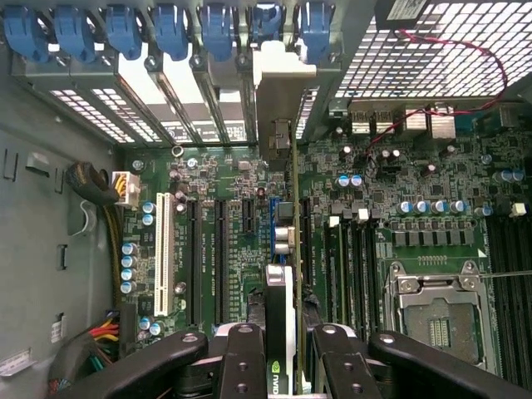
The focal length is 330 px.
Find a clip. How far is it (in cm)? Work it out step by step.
Position in the image: (170, 29)
Edges: (156, 35), (186, 30)
Span in pixels = √((186 - 156)² + (35 - 30)²) = 30 px
Real span ≈ 1.5 cm
Distance = focal length × real span / span in pixels = 330 × 1.5 / 30 = 16.5 cm
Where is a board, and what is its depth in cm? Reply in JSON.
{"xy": [400, 191], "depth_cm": 28.4}
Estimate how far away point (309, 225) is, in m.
0.275
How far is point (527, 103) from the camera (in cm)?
25.9
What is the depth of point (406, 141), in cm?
28.8
